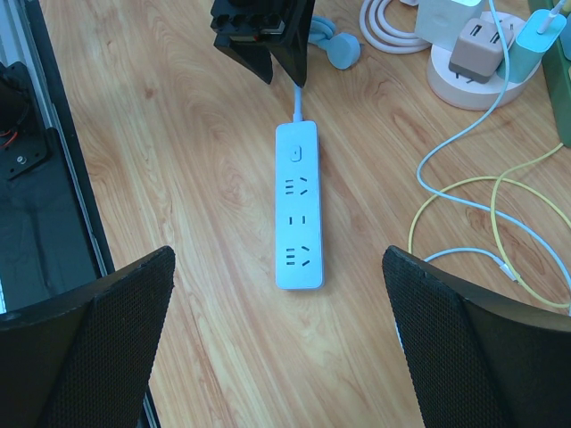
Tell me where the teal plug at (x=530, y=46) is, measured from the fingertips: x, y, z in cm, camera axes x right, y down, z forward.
(21.0, -15.9, 13.7)
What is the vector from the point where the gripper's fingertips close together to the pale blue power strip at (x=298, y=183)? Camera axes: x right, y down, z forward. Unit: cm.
(1.8, -4.9, 19.3)
